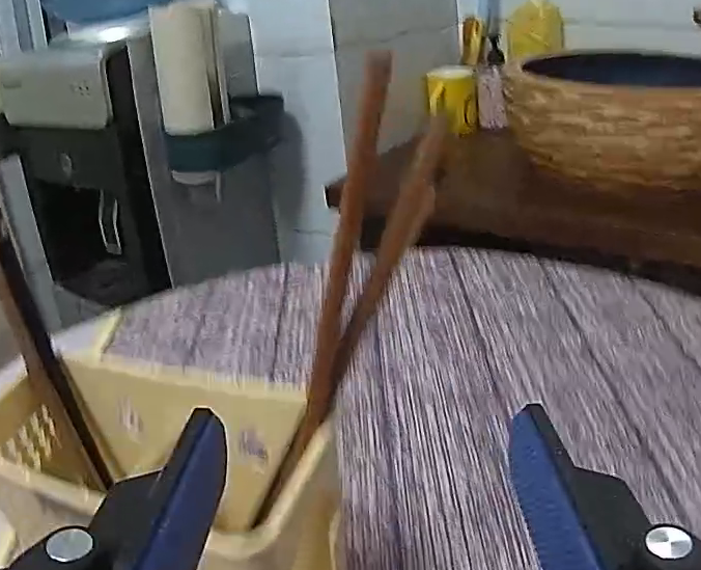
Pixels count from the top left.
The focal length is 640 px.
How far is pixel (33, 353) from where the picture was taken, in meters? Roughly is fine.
Approximately 0.25 meters.
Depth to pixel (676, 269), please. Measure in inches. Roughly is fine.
Looks like 26 inches.
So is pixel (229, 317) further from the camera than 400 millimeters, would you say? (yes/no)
yes
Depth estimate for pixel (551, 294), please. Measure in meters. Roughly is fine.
Estimated at 0.55 meters.
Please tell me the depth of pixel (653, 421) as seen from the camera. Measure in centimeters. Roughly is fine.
It's roughly 39 centimeters from the lens.
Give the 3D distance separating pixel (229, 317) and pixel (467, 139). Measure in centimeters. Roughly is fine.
My estimate is 60 centimeters.
